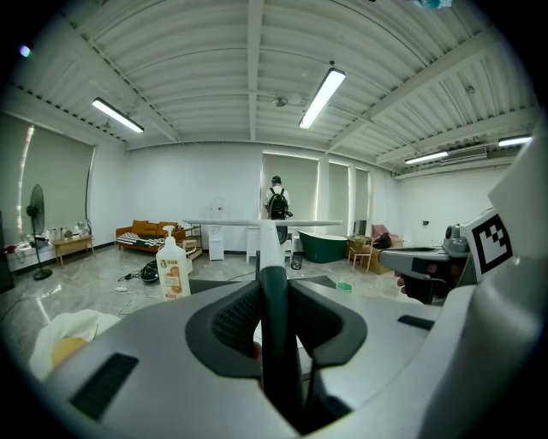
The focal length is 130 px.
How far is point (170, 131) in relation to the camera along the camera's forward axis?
222.7 centimetres

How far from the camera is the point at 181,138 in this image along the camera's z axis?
8.559 feet

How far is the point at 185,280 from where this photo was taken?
427 mm

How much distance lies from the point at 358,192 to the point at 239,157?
12.795 ft

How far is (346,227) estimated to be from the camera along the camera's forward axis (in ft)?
12.775

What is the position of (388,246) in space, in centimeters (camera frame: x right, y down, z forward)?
(265.3, 67.4, 236.6)

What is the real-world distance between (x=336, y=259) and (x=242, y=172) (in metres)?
3.324

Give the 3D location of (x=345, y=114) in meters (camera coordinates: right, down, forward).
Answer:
(1.416, -2.009, 1.941)

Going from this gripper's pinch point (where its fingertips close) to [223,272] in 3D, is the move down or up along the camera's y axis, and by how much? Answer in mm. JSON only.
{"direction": "down", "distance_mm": 967}

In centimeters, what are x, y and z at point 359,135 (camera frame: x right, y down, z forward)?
(214.0, -202.2, 255.7)

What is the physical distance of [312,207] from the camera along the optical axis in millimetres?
3644

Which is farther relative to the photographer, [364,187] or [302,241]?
[364,187]

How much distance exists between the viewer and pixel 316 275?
2.337 m

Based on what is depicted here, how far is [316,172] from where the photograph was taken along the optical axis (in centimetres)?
362.2

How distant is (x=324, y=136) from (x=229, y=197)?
2.913 meters

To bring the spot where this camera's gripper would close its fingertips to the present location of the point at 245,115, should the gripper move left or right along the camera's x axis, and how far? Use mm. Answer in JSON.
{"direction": "left", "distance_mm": 572}

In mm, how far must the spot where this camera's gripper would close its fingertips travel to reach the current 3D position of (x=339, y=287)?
541

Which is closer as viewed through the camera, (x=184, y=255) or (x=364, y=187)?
(x=184, y=255)

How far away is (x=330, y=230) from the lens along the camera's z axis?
3.779 m

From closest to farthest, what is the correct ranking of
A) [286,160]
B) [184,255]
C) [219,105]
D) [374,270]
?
[184,255] → [219,105] → [374,270] → [286,160]

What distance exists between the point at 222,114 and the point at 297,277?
3.544 metres

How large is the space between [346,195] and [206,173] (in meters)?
4.160

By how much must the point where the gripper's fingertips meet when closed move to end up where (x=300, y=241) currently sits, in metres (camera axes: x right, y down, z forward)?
(0.707, 0.581, 3.222)

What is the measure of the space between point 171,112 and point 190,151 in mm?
1165

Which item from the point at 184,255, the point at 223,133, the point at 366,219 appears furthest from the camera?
the point at 366,219

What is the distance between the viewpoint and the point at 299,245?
335.9cm

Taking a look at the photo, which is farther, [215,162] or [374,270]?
[215,162]
